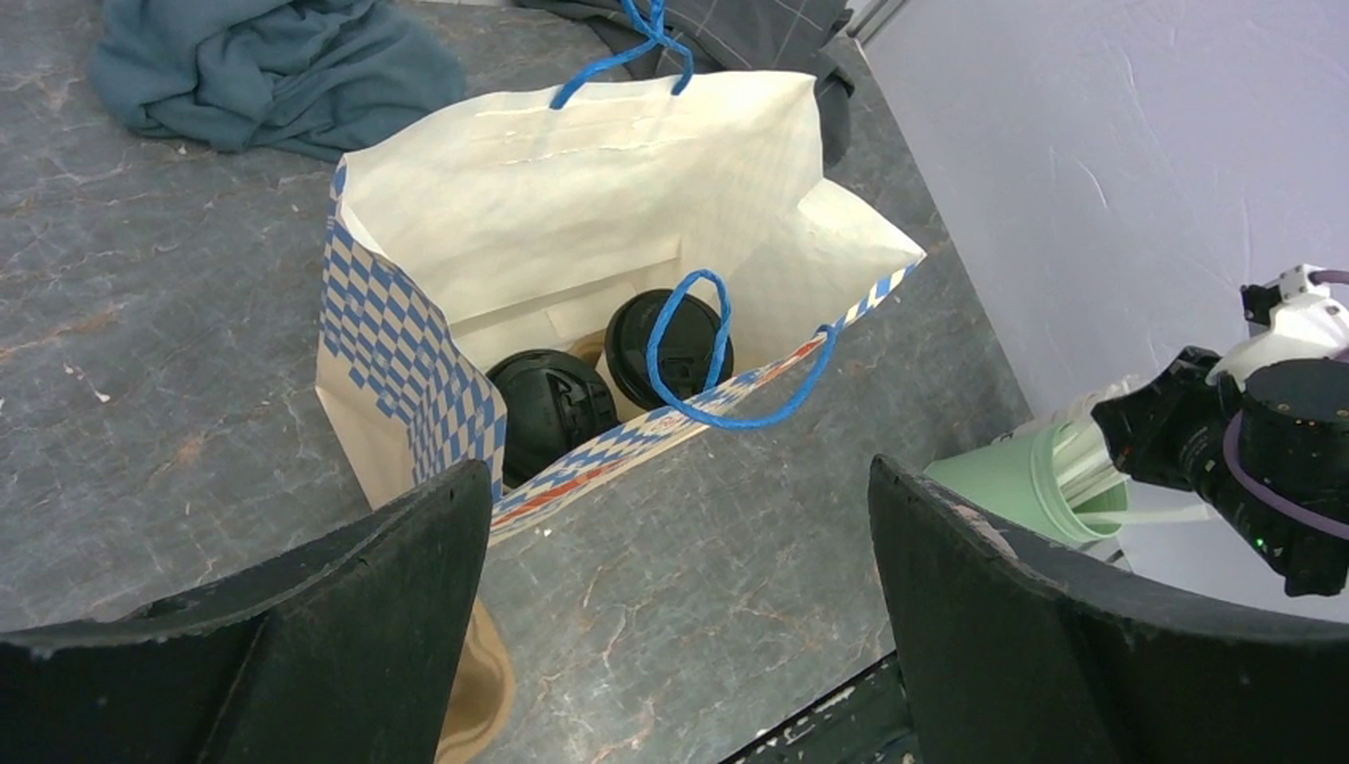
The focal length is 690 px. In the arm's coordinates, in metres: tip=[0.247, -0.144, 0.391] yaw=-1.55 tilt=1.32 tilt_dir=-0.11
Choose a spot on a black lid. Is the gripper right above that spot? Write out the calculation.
Black lid: pixel (691, 335)
Going straight down, the gripper lands at: (427, 612)
Gap right in the image ≈ 0.127 m
Gap up in the image ≈ 0.169 m
Image right, in the arm's axes = (cos(yaw), sin(yaw)) = (cos(-1.55), sin(-1.55)) = (0.021, -1.000)
Image up, in the arm's axes = (-sin(yaw), cos(yaw)) = (1.000, 0.021)
Move = gap right × image right + gap up × image up = 0.127 × (0.021, -1.000) + 0.169 × (1.000, 0.021) = (0.172, -0.123) m
Goal = tip + move = (0.247, -0.144) + (0.172, -0.123) = (0.419, -0.267) m
Length of the move = √(0.172² + (-0.123)²) = 0.211 m
Lined up (within 0.02 m)? 0.211 ≥ 0.02, so no
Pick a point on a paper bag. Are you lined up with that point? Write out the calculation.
Paper bag: pixel (527, 210)
Going straight down, the gripper lands at: (427, 612)
Gap right in the image ≈ 0.004 m
Gap up in the image ≈ 0.209 m
Image right, in the arm's axes = (cos(yaw), sin(yaw)) = (cos(-1.55), sin(-1.55)) = (0.021, -1.000)
Image up, in the arm's axes = (-sin(yaw), cos(yaw)) = (1.000, 0.021)
Move = gap right × image right + gap up × image up = 0.004 × (0.021, -1.000) + 0.209 × (1.000, 0.021) = (0.209, 0.000) m
Goal = tip + move = (0.247, -0.144) + (0.209, 0.000) = (0.456, -0.144) m
Length of the move = √(0.209² + 0.000²) = 0.209 m
Lined up (within 0.02 m)? 0.209 ≥ 0.02, so no
